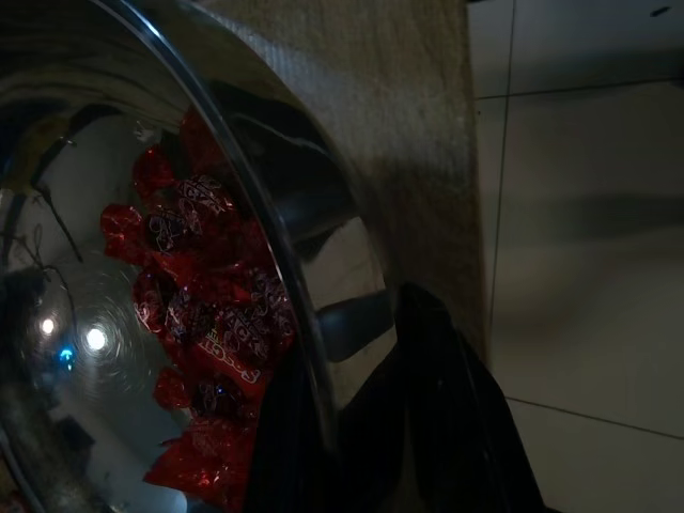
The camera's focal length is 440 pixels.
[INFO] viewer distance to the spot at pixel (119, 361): 178 mm
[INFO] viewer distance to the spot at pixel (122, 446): 178 mm
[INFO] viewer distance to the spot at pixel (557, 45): 819 mm
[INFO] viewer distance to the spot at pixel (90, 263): 172 mm
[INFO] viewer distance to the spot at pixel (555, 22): 815 mm
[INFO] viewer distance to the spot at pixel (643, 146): 804 mm
